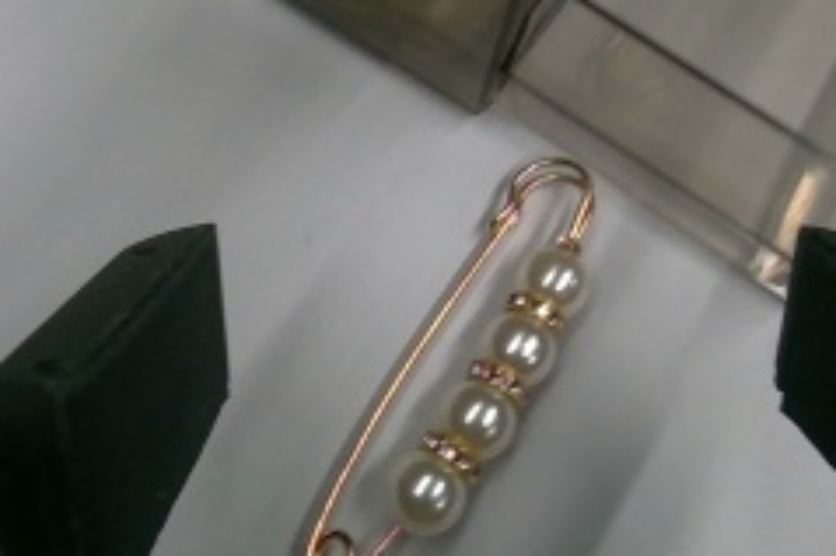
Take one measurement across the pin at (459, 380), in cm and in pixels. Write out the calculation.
True span ≈ 2.0 cm
Opposite edges: (408, 350), (519, 416)
Span in pixels = √((519 - 408)² + (416 - 350)²) = 129 px
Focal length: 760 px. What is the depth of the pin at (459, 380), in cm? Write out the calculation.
Distance = focal length × true span / span in pixels = 760 × 2.0 / 129 = 11.8 cm
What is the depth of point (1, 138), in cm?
12.7
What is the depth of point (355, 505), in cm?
11.3
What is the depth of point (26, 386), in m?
0.057
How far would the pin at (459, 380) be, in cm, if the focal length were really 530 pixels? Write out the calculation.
Distance = focal length × true span / span in pixels = 530 × 2.0 / 129 = 8.2 cm
